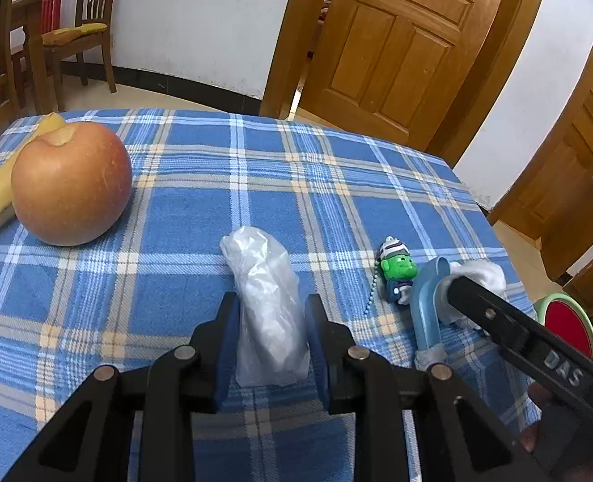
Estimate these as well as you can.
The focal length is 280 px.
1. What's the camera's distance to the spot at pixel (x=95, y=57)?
1080 mm
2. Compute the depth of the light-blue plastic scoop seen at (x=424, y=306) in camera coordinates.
144 mm
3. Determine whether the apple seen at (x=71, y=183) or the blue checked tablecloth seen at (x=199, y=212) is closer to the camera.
the apple
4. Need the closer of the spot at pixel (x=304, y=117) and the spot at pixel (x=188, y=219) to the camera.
the spot at pixel (x=188, y=219)
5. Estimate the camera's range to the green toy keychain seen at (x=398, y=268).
165 mm
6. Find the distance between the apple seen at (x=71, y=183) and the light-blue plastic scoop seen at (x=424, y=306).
194 mm
